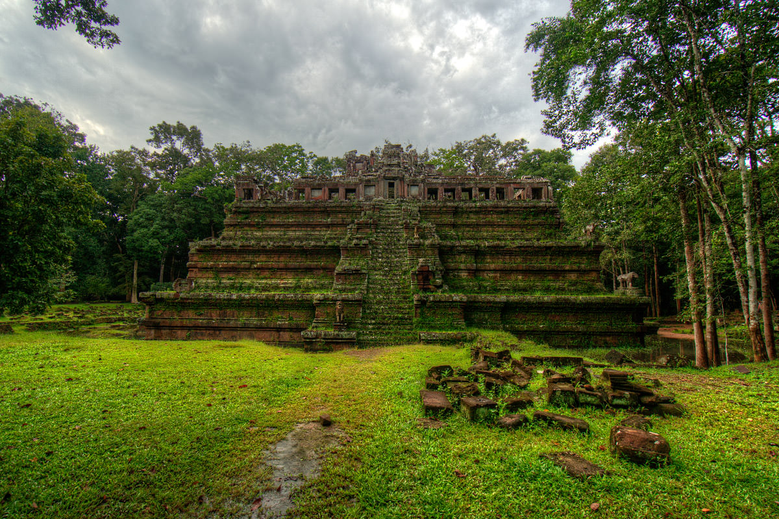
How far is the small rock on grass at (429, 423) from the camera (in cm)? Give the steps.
Opposite edges: (417, 422), (446, 424)
Actual span ≈ 35.8 cm
Apparent span = sqrt((446 - 417)^2 + (424 - 422)^2) = 29 px
Focal length ≈ 320 px
Distance = focal length * actual span / apparent span = 320 * 35.8 / 29 = 395.0 cm
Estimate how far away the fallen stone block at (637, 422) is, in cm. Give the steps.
Opposite edges: (621, 420), (651, 426)
Actual span ≈ 36.1 cm
Apparent span = sqrt((651 - 621)^2 + (426 - 420)^2) = 31 px
Distance = focal length * actual span / apparent span = 320 * 36.1 / 31 = 372.6 cm
